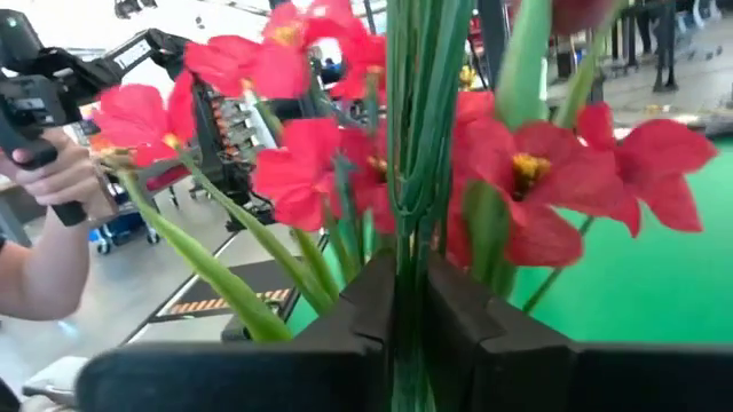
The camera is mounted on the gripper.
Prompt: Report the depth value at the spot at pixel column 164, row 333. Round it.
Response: About 213 cm

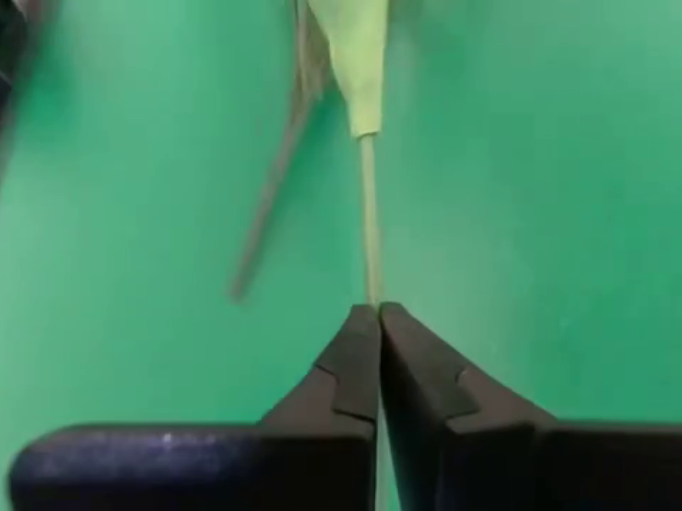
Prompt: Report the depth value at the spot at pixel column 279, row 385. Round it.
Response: About 18 cm

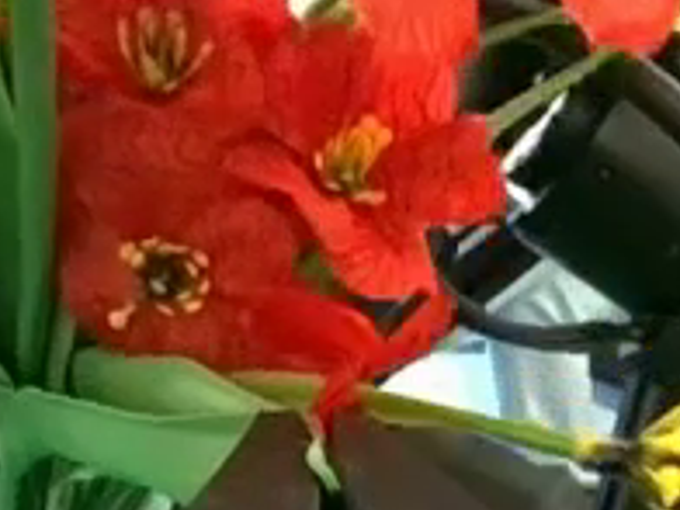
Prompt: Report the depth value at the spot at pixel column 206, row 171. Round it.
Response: About 12 cm

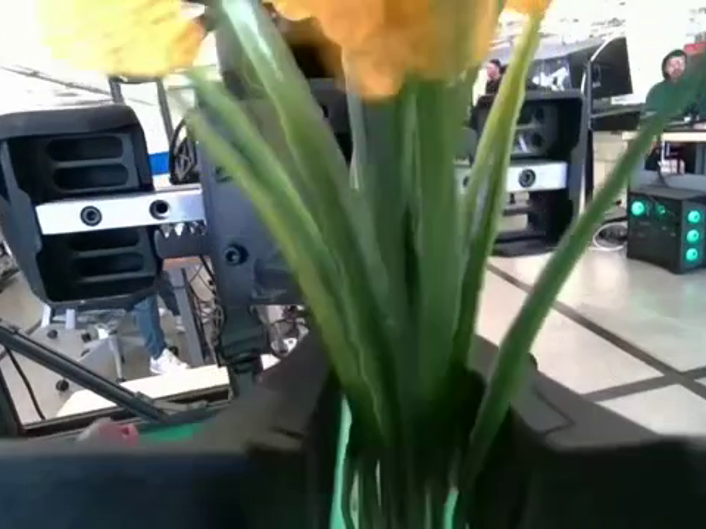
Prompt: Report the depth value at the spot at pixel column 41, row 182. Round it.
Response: About 14 cm

